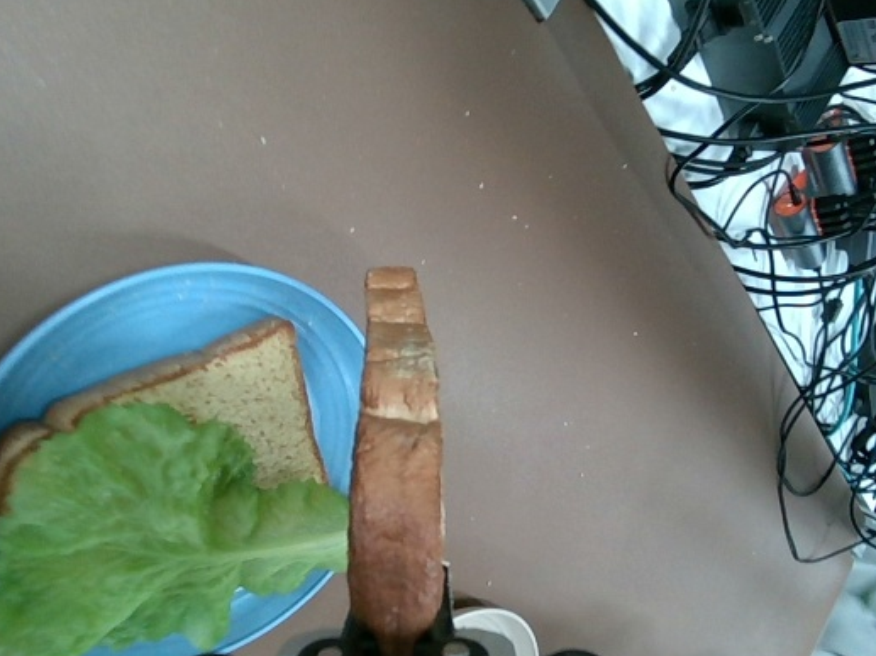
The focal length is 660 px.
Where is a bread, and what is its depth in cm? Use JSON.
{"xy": [397, 512], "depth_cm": 11.3}
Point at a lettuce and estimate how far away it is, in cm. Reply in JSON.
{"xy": [133, 529], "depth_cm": 26.9}
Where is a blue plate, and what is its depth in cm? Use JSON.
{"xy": [144, 317], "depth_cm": 27.8}
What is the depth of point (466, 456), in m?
0.448
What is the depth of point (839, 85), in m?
0.553
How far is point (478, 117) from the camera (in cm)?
38.1
